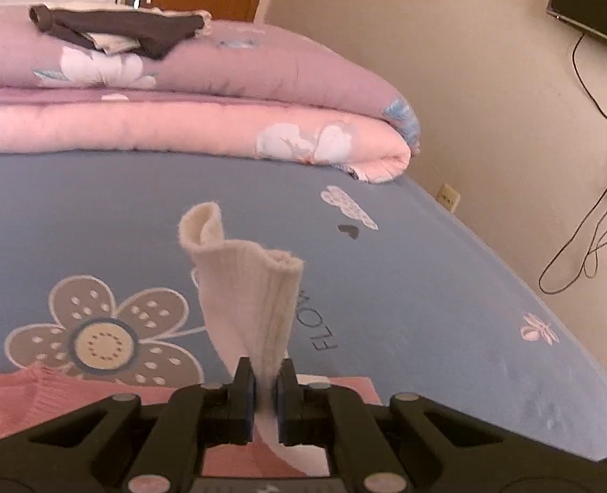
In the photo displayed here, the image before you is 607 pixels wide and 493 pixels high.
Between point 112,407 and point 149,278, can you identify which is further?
point 149,278

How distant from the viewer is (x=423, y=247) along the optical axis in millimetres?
665

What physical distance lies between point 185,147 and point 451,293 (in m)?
0.482

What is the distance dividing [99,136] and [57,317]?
1.136 ft

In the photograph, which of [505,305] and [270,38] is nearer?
[505,305]

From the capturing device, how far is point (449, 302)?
0.552 metres

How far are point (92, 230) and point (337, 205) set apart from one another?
391 millimetres

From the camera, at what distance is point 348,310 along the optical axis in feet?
1.495

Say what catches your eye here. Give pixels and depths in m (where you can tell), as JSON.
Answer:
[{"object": "cream sleeve", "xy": [252, 297]}, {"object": "bed", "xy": [2, 232], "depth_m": 0.363}]

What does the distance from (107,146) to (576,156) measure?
1.269m

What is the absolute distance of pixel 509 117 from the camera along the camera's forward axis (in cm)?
122.9

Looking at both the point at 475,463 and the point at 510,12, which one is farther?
the point at 510,12

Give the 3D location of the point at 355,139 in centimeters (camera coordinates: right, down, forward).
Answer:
(10.5, -21.2, 77.6)

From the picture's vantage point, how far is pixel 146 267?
15.86 inches

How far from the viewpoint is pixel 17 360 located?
10.29 inches

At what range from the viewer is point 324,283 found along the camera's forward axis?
1.578 ft

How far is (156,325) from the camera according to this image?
0.349 meters

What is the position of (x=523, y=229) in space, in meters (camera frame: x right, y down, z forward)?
(0.749, -0.068, 1.219)
